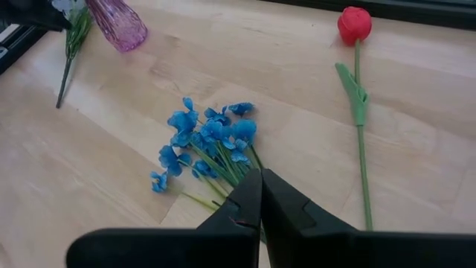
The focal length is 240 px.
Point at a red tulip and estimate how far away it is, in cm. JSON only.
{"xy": [354, 22], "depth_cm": 27.7}
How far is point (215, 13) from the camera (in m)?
0.405
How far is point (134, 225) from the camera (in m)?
0.264
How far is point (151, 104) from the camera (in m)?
0.347
